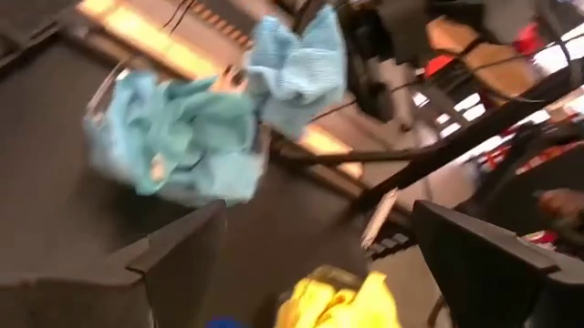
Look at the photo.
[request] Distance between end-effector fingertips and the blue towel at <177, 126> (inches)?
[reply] Looks like 13.5 inches.
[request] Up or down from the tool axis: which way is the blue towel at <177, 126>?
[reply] The gripper should go down.
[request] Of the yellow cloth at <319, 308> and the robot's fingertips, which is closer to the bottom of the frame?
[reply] The yellow cloth at <319, 308> is closer to the bottom edge than the robot's fingertips.
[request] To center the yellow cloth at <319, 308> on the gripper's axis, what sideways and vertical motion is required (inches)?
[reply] Go 1.0 inches right and 11.4 inches down.
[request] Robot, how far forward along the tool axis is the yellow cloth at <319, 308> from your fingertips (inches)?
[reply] 9.5 inches forward.
